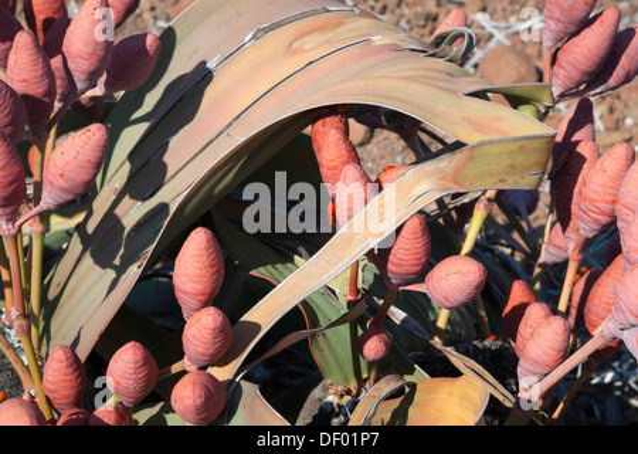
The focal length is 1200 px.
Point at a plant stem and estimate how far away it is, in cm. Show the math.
Position in the image: (37, 237)
Edges: (34, 348), (57, 124)
Apparent size = sqrt((57 - 34)^2 + (348 - 124)^2) = 225 px
Real size ≈ 10.5 cm
Distance = focal length * real size / apparent size = 1200 * 10.5 / 225 = 56.0 cm
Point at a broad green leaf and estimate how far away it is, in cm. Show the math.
Position in the image: (312, 309)
Edges: (214, 217), (421, 378)
Apparent size = sqrt((421 - 214)^2 + (378 - 217)^2) = 262 px
Real size ≈ 13.5 cm
Distance = focal length * real size / apparent size = 1200 * 13.5 / 262 = 61.8 cm
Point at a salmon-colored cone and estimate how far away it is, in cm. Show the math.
Position in the image: (31, 81)
Edges: (23, 30), (44, 138)
Apparent size = sqrt((44 - 23)^2 + (138 - 30)^2) = 110 px
Real size ≈ 4.7 cm
Distance = focal length * real size / apparent size = 1200 * 4.7 / 110 = 51.3 cm
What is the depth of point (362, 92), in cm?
55.7
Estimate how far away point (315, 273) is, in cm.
51.6
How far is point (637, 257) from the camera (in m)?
0.49
